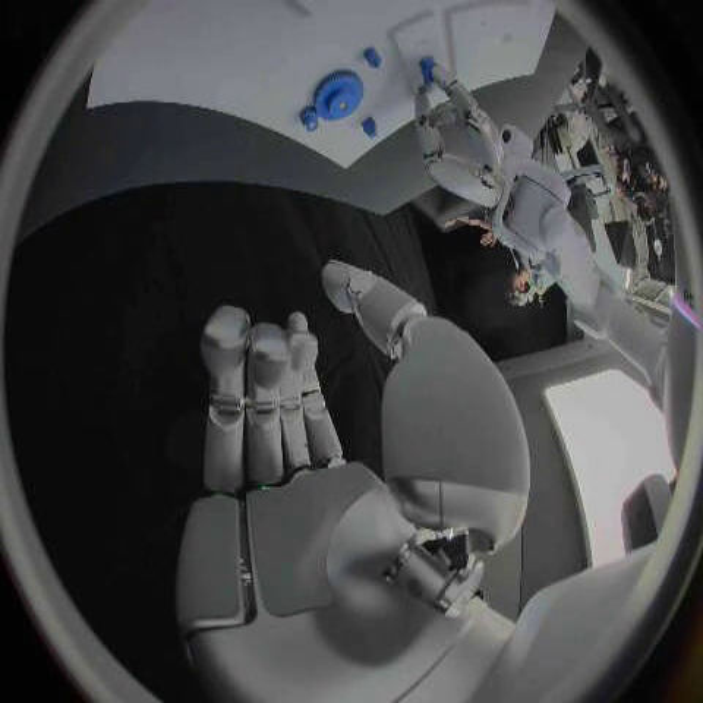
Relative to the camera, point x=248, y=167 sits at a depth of 221 millimetres.
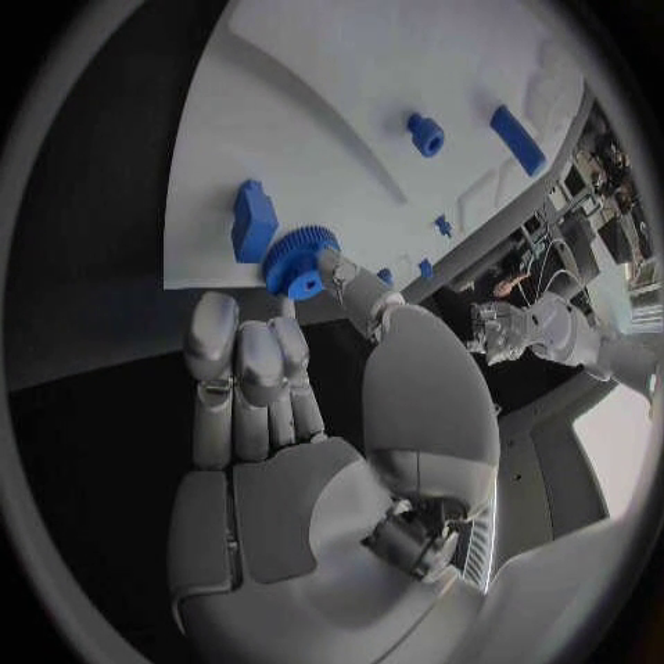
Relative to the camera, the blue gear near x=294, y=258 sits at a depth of 122 millimetres.
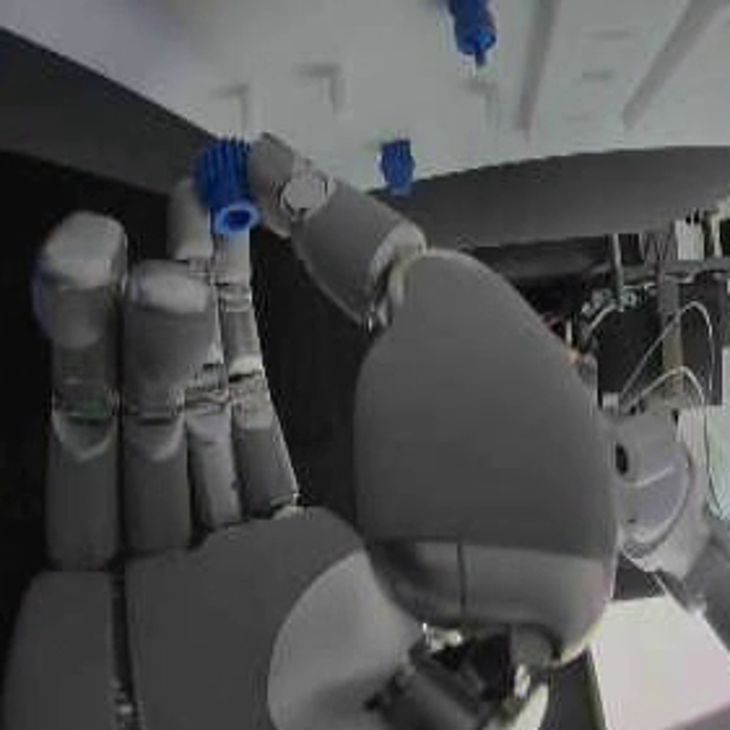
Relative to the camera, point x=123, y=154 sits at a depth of 162 millimetres.
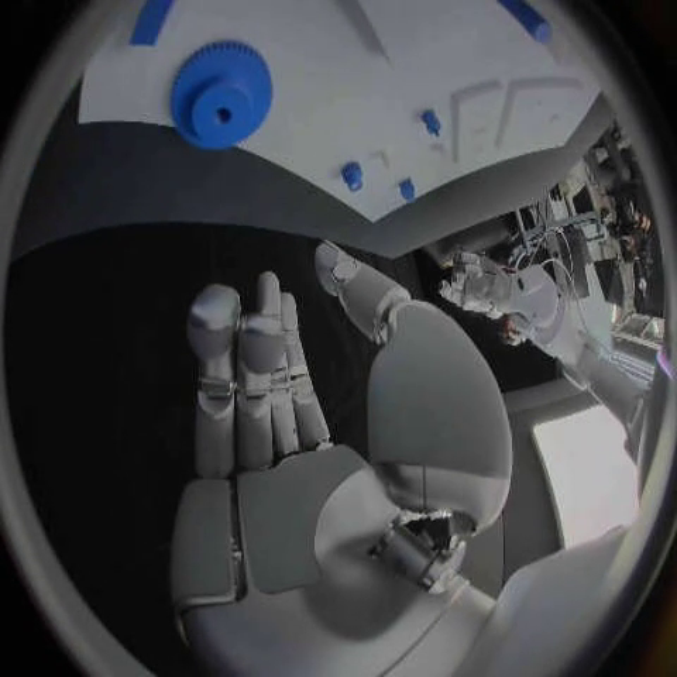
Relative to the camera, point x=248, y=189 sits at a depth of 168 millimetres.
